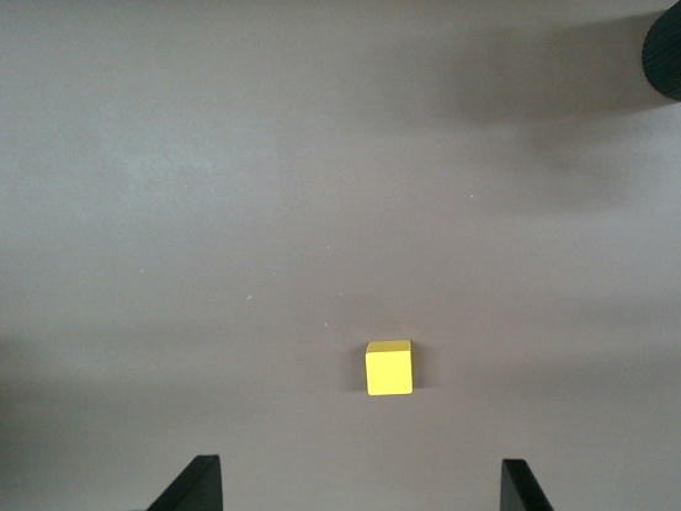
Operator: Would a ruler show the block as wider than 3 cm? True or false?
Robot: true
